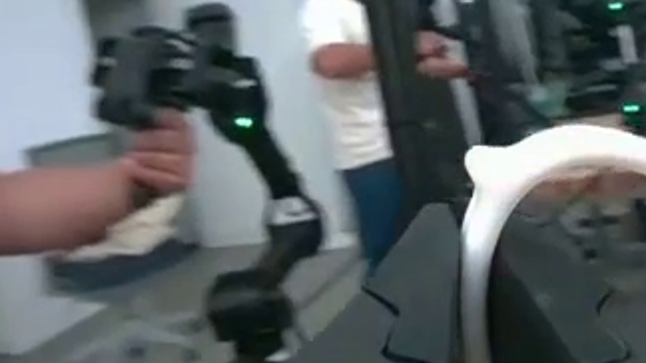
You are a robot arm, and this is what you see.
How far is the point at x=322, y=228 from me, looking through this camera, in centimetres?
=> 106.7 centimetres
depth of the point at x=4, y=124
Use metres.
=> 4.193 metres
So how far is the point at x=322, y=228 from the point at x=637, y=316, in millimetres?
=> 1002 millimetres
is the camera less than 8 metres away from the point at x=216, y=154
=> Yep
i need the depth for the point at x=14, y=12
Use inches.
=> 169.7 inches
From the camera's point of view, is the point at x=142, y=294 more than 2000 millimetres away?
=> Yep
